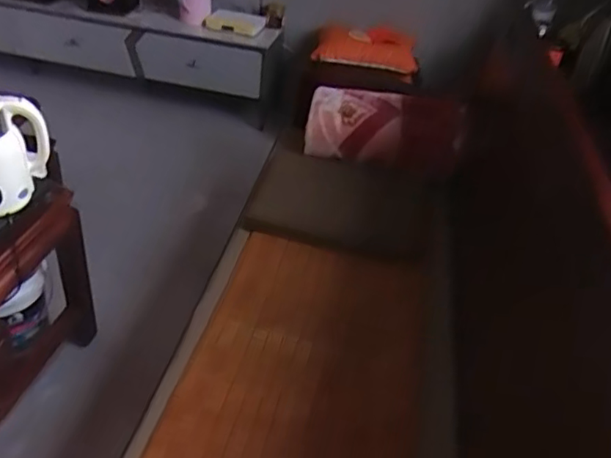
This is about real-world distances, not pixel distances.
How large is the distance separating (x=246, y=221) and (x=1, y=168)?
61.3 centimetres

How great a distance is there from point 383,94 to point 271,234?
0.670m

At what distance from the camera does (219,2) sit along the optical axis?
276.3 centimetres

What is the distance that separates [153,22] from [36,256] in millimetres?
1621

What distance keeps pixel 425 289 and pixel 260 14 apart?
1.583 meters

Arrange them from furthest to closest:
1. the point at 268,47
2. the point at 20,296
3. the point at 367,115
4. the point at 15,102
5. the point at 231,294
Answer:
the point at 268,47
the point at 367,115
the point at 20,296
the point at 231,294
the point at 15,102

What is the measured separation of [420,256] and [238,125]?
4.420 feet

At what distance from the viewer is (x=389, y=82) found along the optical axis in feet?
8.548

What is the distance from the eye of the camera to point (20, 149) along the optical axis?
117.2 centimetres

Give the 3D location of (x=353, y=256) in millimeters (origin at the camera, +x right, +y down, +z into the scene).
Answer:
(134, 78, 1634)

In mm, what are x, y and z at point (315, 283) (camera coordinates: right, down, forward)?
(27, 153, 1652)

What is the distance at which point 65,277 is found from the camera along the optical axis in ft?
5.015

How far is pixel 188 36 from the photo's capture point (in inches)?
104.73

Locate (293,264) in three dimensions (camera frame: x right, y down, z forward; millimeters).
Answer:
(-34, 97, 1602)

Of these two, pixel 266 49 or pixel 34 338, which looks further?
pixel 266 49

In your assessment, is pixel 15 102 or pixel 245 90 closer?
pixel 15 102

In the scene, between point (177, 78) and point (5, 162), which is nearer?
point (5, 162)

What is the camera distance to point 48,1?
2.526 m

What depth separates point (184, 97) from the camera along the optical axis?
2852 mm

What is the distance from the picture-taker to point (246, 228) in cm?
153.3

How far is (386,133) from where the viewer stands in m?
2.021

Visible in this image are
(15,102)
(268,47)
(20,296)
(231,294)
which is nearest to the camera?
(15,102)

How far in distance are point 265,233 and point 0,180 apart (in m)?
0.667
